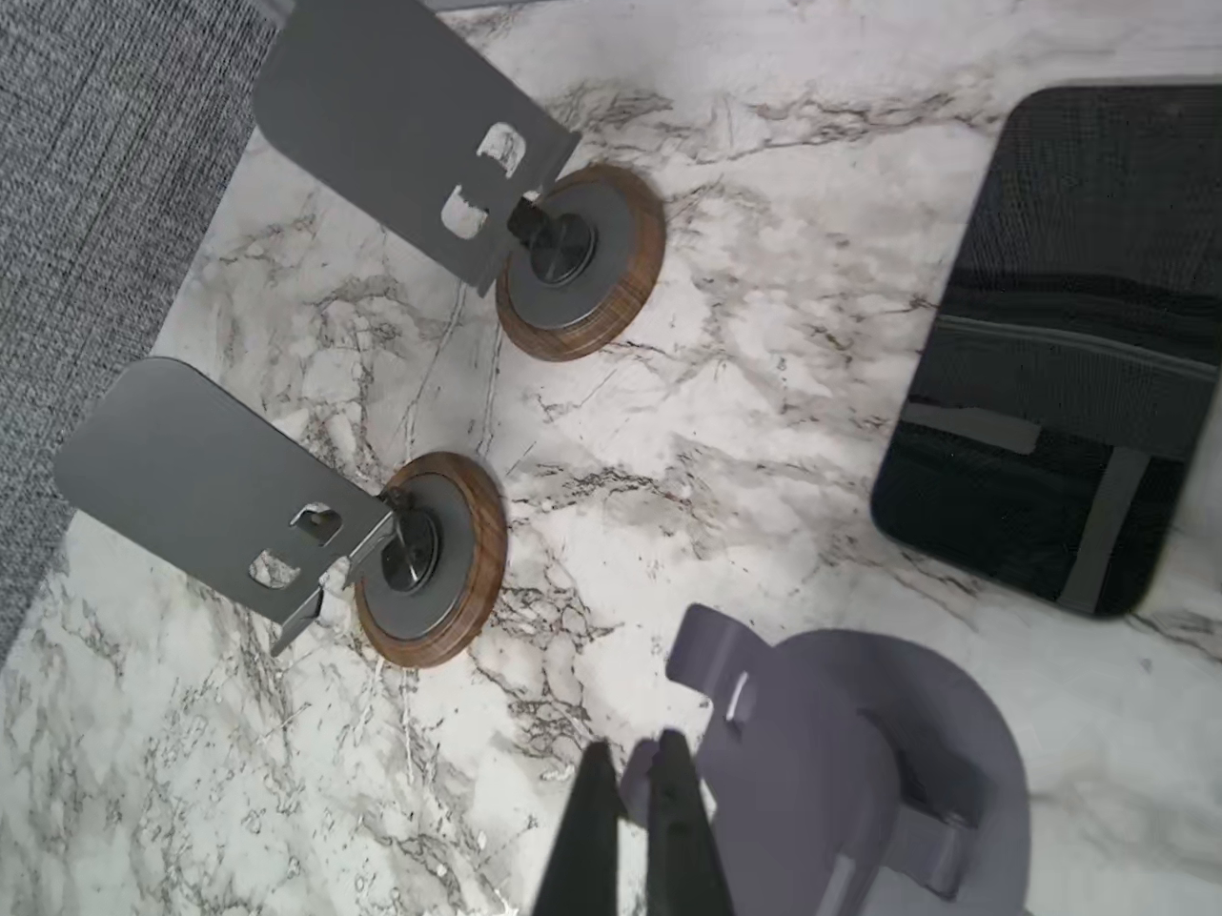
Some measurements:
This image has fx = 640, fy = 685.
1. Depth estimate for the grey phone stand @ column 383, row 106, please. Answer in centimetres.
Depth: 22.7 centimetres.
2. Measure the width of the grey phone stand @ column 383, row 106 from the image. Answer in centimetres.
Roughly 6.8 centimetres.
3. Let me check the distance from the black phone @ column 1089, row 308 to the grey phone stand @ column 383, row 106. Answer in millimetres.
~236 millimetres
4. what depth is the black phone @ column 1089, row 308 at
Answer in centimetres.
It's roughly 18.7 centimetres from the lens.
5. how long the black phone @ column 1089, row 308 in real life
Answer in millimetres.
Roughly 147 millimetres.
